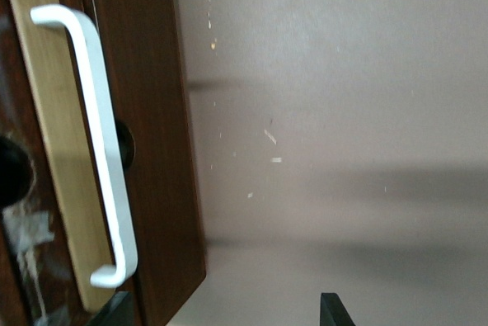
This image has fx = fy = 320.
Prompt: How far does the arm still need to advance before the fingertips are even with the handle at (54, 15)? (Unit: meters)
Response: 0.015 m

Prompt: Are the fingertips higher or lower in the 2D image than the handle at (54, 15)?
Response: lower

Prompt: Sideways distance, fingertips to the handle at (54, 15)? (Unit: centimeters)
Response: left: 9.0 cm

